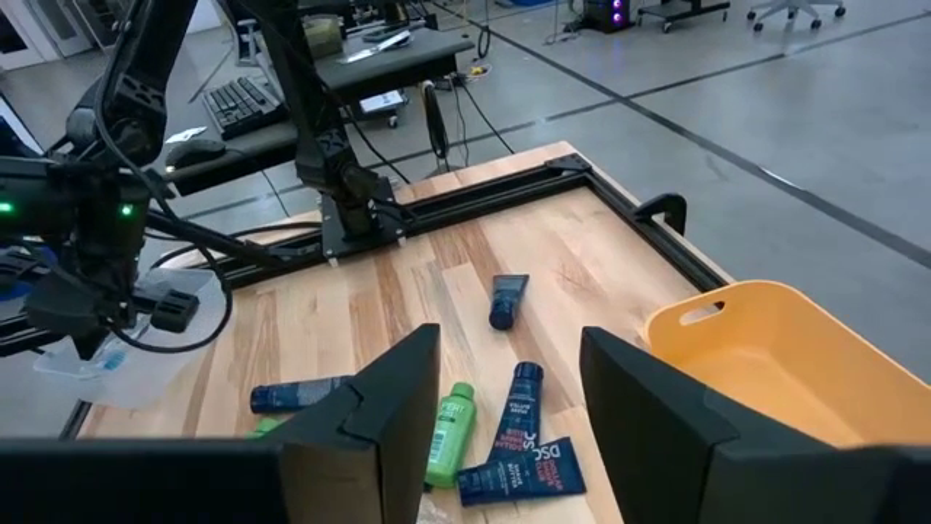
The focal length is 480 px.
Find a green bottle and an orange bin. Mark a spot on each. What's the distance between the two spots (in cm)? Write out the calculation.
Green bottle: at (451, 433), depth ~ 42.3 cm
Orange bin: at (771, 364), depth ~ 44.4 cm
Difference across the image ~ 30.7 cm
Depth difference = 44.4 - 42.3 = 2.1 cm
Straight-line distance = sqrt(difference across the image**2 + depth difference**2) = sqrt(30.7**2 + 2.1**2) = 30.8 cm
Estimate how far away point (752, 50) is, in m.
3.696
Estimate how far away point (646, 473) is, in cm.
7.5
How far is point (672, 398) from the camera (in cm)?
7.1
